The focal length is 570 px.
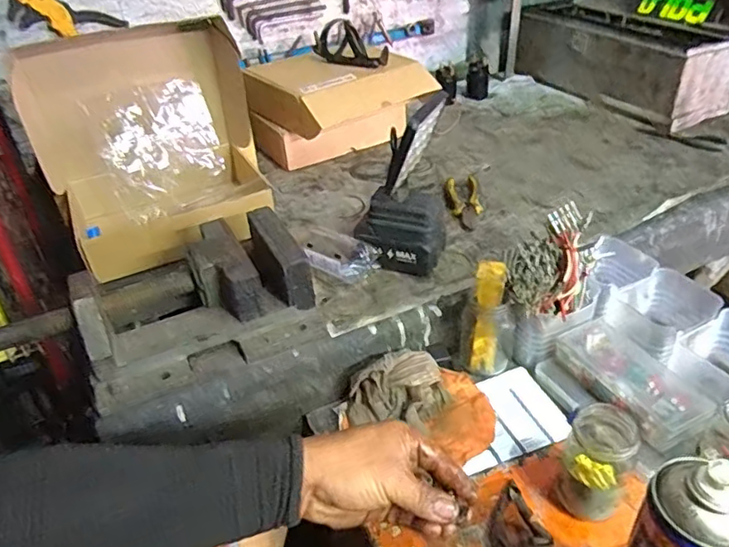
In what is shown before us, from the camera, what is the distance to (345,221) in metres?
0.871

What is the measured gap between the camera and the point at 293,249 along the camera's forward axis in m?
0.656

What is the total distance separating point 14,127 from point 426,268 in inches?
31.15

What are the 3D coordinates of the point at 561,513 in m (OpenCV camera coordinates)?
(0.191, 0.233, 0.550)

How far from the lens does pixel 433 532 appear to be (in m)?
0.451

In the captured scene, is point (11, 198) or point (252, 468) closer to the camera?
point (252, 468)

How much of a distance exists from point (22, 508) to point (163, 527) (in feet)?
0.326

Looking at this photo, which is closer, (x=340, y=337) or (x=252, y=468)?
(x=252, y=468)

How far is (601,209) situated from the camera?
2.886ft

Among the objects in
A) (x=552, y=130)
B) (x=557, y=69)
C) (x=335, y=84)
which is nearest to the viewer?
(x=335, y=84)

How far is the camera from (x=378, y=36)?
47.73 inches

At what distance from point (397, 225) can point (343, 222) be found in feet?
0.530

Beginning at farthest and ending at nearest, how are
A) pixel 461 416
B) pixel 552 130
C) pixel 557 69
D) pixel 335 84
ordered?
pixel 557 69, pixel 552 130, pixel 335 84, pixel 461 416

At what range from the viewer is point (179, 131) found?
0.860 metres

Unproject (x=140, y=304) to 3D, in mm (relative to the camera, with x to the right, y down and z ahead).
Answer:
(-255, 35, 644)

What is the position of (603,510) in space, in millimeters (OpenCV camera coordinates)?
(222, 219, 525)

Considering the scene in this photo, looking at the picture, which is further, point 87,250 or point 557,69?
point 557,69

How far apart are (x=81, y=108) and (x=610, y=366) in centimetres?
77.7

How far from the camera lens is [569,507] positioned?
539 mm

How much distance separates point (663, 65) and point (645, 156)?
18.5cm

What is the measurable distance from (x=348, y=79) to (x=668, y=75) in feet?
1.956

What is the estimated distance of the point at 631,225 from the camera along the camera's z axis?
2.748ft

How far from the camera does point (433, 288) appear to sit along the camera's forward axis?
0.730 metres
